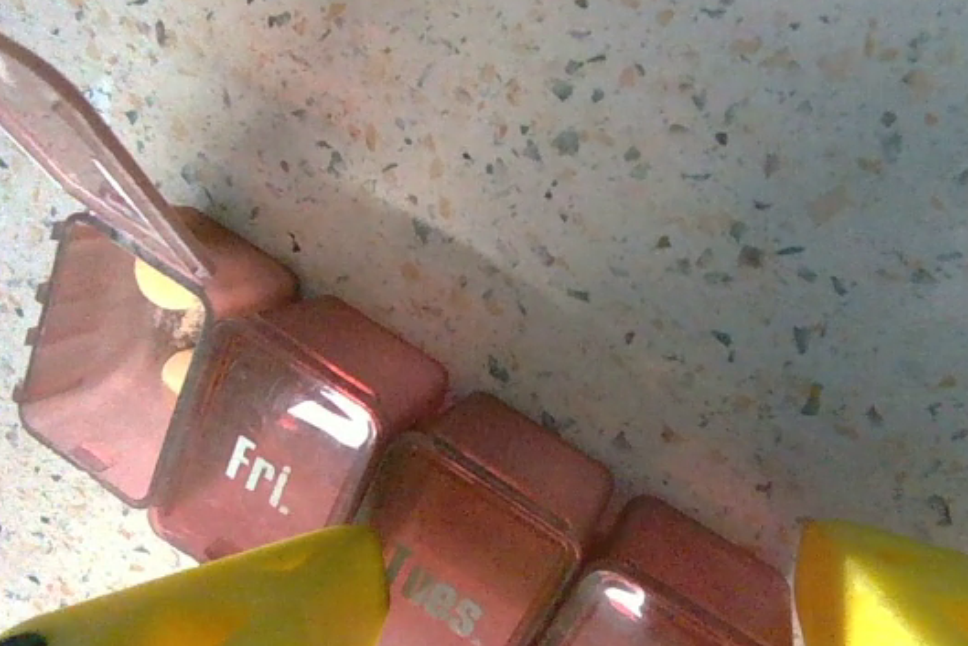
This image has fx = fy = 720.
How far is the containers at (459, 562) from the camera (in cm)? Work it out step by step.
Real span ≈ 2.8 cm
Endpoints: (362, 500), (545, 618)
Span in the image = √((545 - 362)² + (618 - 500)²) = 218 px
Depth = focal length × real span / span in the image = 720 × 2.8 / 218 = 9.2 cm
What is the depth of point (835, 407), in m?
0.10
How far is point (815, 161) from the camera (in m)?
0.09
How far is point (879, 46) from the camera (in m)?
0.09
